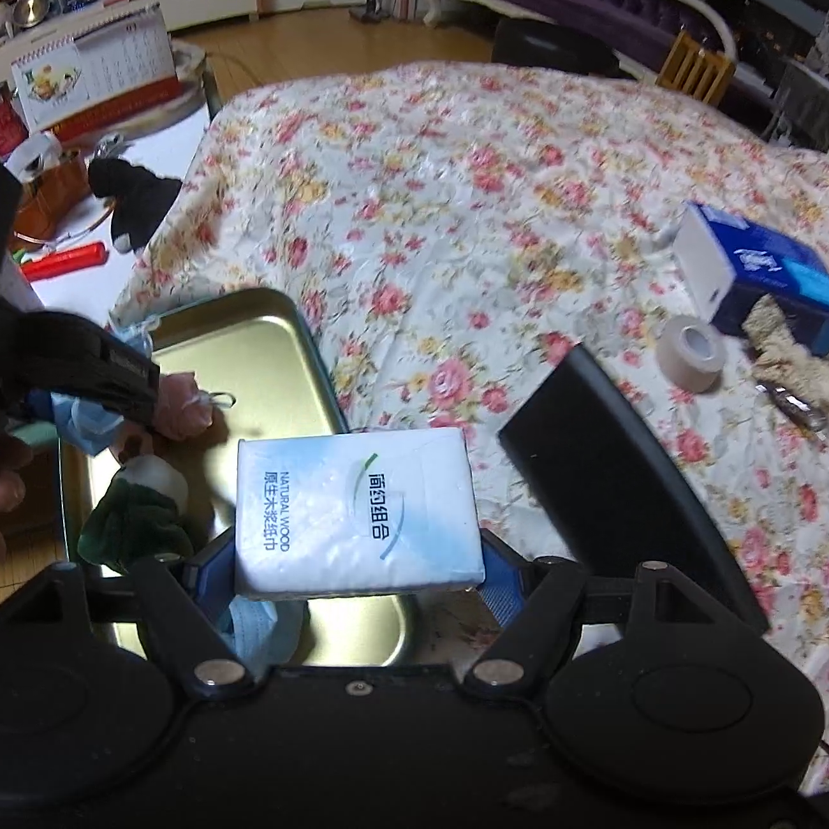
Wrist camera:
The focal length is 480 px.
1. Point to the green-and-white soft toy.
139,516
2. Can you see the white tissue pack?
Yep
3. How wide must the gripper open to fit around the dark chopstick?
Not in view
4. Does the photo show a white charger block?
Nope
